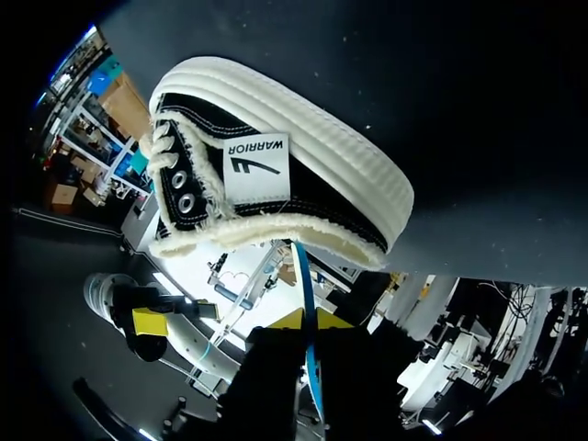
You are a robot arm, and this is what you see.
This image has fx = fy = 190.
**Depth comparison between pixel column 255, row 213 and pixel column 425, row 253: which is farther?**
Pixel column 425, row 253

**How far does the camera sit from pixel column 181, row 273? Measure in centimetres.**
246.3 centimetres

**Check which of pixel column 143, row 197 and pixel column 308, row 322 is farther from the camera.**
Pixel column 143, row 197

**Looking at this photo, what's the depth of pixel column 269, row 299? Measure in centimetres.**
264.6 centimetres

**How far off is pixel column 301, row 146 from whoever took this picture? Measure in centimetres.**
8.9 centimetres

